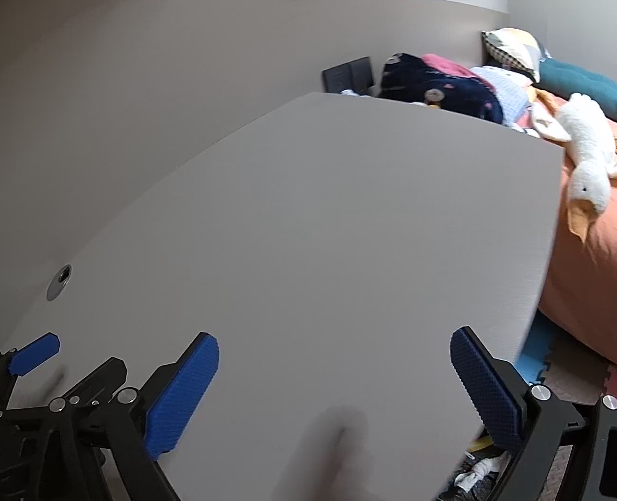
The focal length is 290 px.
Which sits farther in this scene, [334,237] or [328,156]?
[328,156]

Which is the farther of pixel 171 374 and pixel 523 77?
pixel 523 77

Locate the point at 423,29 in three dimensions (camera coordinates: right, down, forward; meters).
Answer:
(0.368, -0.756, 0.712)

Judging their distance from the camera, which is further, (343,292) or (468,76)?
(468,76)

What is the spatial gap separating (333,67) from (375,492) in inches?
27.55

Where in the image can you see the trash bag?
[466,496]

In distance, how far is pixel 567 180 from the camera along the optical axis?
0.564 metres

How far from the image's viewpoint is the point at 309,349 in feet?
0.583

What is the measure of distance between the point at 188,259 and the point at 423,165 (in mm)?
261

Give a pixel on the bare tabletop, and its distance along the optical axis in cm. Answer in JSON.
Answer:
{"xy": [334, 227], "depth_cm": 24.9}

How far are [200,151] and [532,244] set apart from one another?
1.580 feet

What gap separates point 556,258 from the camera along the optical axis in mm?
578

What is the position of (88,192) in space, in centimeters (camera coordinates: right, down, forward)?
(-33.1, -8.6, 33.4)

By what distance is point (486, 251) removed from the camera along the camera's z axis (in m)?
0.194

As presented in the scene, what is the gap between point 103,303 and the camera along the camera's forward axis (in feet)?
0.831

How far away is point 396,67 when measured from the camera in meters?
0.568

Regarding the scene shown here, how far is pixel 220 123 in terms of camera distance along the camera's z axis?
45.1cm

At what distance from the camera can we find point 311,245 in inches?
9.46

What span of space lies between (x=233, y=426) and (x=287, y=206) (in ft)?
0.670
